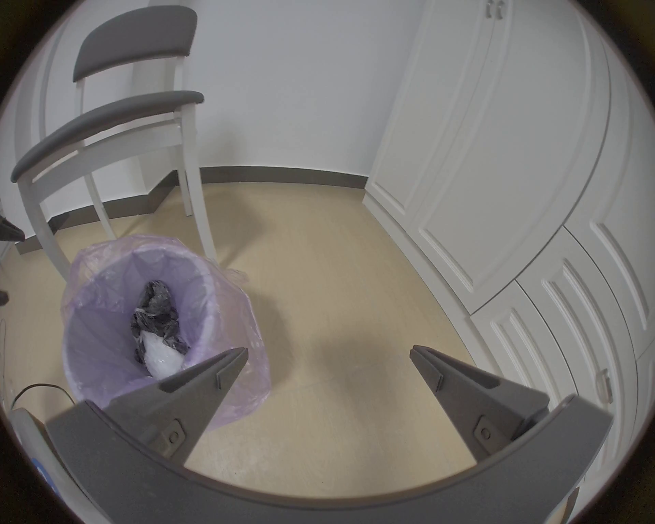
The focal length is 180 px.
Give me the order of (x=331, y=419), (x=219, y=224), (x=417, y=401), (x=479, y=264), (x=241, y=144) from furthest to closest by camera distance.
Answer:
1. (x=241, y=144)
2. (x=219, y=224)
3. (x=479, y=264)
4. (x=417, y=401)
5. (x=331, y=419)

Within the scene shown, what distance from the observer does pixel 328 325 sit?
17.05 inches

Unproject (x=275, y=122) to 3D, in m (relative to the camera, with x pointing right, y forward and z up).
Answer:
(-0.259, 0.722, 0.693)

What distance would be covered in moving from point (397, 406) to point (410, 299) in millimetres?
336

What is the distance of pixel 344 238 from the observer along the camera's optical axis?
0.707m

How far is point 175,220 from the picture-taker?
22.26 inches

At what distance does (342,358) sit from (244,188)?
88.8cm

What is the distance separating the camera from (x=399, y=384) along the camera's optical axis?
0.354 meters

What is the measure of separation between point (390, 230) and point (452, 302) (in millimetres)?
417

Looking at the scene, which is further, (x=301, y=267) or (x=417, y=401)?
(x=301, y=267)

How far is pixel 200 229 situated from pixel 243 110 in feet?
2.341

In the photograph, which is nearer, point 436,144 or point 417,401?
point 417,401

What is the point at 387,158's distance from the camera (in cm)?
73.3

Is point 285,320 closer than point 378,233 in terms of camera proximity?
Yes

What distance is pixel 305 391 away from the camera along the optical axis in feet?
1.029

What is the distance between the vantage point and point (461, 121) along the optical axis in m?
0.372

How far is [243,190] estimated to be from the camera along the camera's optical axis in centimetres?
82.1

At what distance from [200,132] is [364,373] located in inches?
45.74

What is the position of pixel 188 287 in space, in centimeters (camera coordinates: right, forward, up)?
(-17.4, 18.5, -3.2)

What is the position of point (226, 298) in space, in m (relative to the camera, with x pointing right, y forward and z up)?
(-0.114, 0.182, -0.041)

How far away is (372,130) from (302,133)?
1.363ft

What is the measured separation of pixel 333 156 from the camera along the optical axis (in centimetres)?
94.7

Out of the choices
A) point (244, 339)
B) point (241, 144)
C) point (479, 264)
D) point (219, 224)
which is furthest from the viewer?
point (241, 144)
